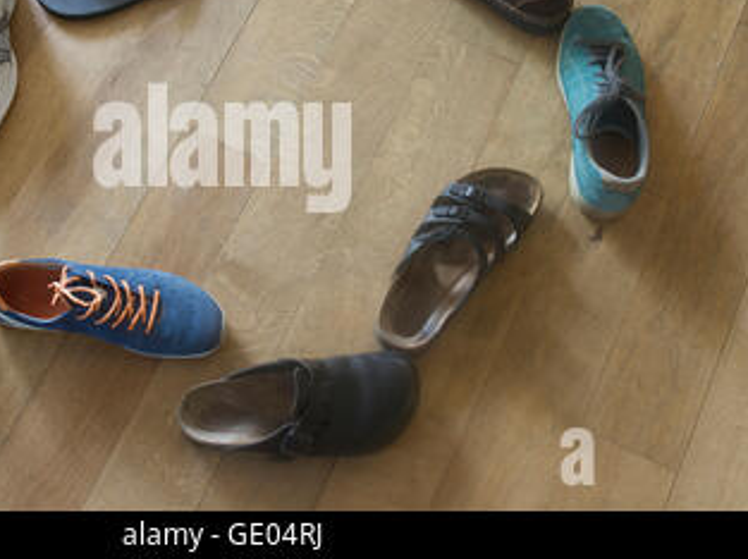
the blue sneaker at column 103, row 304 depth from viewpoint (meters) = 1.6
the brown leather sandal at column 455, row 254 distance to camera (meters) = 1.7
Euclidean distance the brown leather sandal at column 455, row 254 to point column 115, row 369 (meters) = 0.4
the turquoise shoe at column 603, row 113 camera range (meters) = 1.7
